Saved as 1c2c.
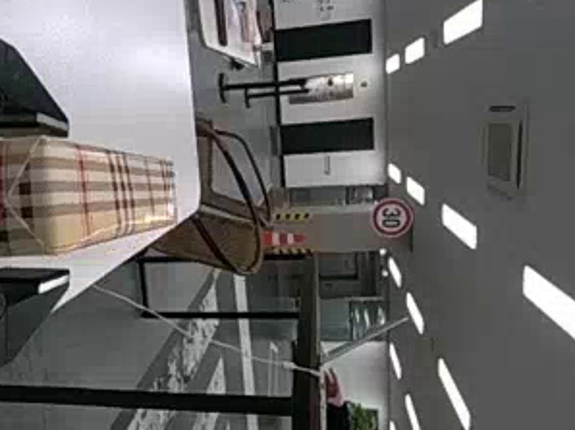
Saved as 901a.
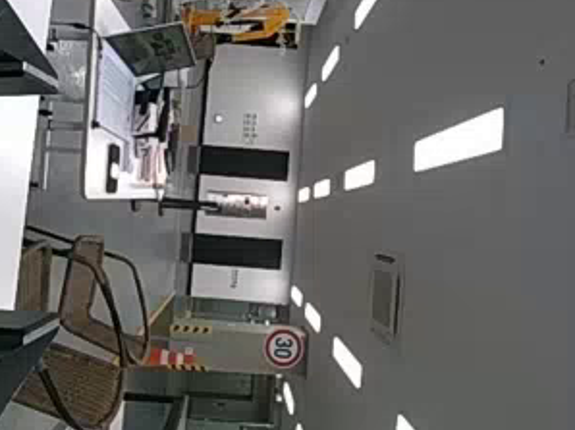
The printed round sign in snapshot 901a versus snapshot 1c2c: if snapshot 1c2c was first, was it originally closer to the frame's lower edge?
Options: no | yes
no
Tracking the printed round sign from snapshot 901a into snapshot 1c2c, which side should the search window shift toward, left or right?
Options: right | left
right
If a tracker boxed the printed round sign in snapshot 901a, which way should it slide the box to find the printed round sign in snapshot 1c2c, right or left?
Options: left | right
right
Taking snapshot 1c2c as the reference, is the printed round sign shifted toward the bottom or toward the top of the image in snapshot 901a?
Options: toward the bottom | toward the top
toward the bottom
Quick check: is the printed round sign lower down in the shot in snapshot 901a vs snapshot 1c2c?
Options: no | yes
yes
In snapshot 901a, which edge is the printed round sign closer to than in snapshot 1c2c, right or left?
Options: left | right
left
